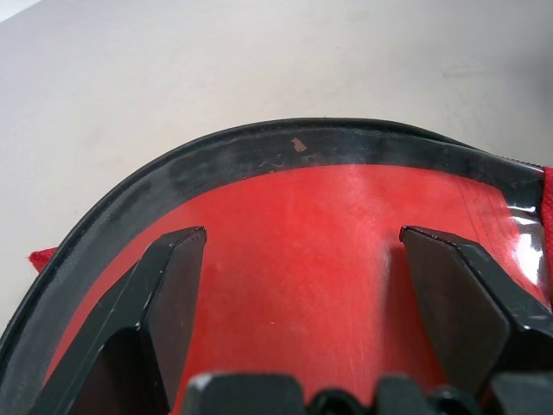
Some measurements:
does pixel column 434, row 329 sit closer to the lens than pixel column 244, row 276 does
Yep
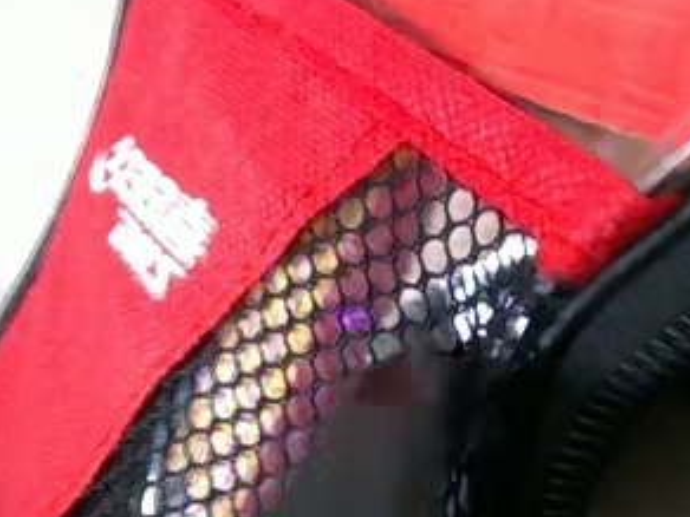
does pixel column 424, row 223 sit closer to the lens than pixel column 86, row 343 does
Yep
